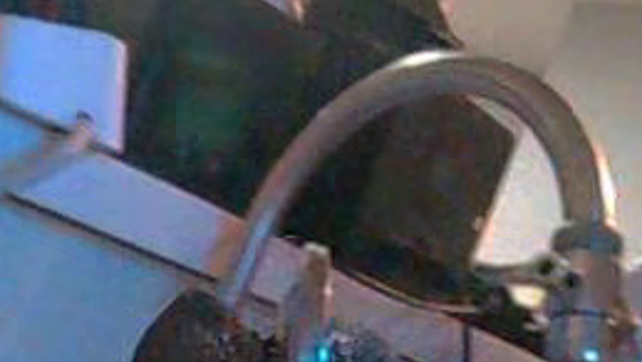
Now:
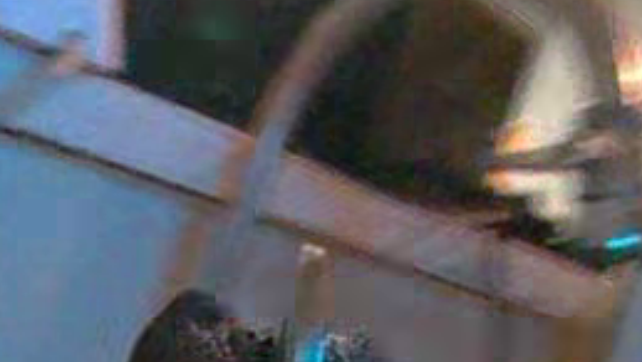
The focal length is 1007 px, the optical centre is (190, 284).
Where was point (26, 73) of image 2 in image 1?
[35, 148]
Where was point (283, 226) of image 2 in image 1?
[270, 304]
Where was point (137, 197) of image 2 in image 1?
[130, 269]
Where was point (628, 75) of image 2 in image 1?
[601, 201]
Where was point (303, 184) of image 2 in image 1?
[289, 267]
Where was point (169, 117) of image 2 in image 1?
[166, 196]
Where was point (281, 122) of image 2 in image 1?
[273, 208]
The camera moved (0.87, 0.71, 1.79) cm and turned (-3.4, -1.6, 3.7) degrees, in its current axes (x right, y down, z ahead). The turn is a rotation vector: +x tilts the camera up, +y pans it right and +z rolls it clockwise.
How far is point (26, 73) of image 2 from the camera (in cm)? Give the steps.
Same point in image 1: (35, 148)
Lens distortion: small
With the camera's turn undone = (35, 148) rotated by (3.4, 1.6, -3.7) degrees = (52, 97)
Shift in x = 52 − 26 = 26 px
Pixels from centre = 52 − 190 = -138 px
Depth = (focal length × move right − pixels from centre × move ahead) ÷ shift = (1007 × 0.87 − (-138) × 1.79) ÷ 26 = (876.09 − (-247.02)) ÷ 26 = 1123.11 ÷ 26 = 43.2 cm
